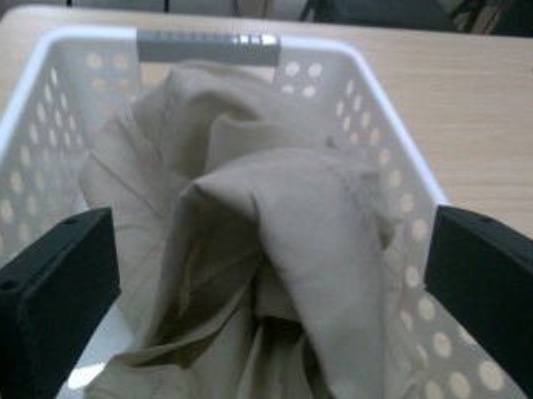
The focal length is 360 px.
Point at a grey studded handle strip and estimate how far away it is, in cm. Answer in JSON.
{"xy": [167, 45], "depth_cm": 19.9}
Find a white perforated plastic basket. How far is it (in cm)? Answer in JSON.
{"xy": [92, 62], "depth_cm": 20.0}
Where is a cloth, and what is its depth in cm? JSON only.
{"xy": [235, 182], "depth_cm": 7.4}
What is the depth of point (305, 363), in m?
0.089
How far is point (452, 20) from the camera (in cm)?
100.7
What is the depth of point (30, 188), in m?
0.153
